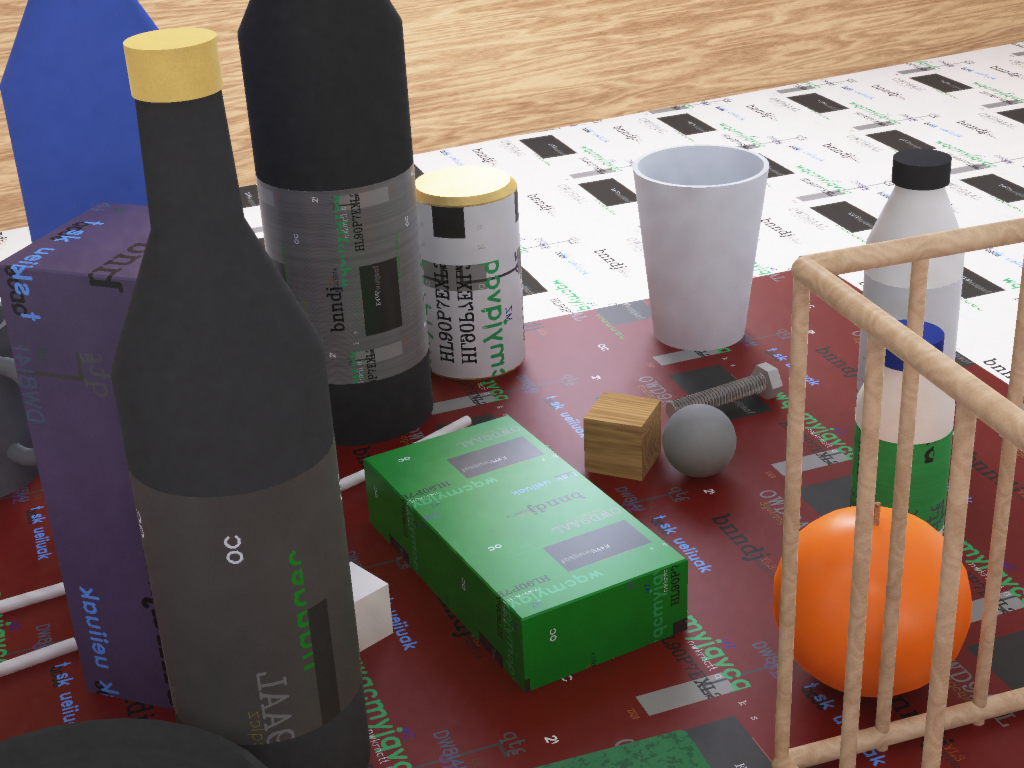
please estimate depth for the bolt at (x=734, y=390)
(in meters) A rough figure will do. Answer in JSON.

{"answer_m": 0.87}

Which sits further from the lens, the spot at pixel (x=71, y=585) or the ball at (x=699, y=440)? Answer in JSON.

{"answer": "ball at (x=699, y=440)"}

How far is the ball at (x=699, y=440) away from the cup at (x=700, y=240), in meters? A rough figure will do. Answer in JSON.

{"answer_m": 0.17}

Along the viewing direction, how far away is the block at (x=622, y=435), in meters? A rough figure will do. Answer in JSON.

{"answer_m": 0.80}

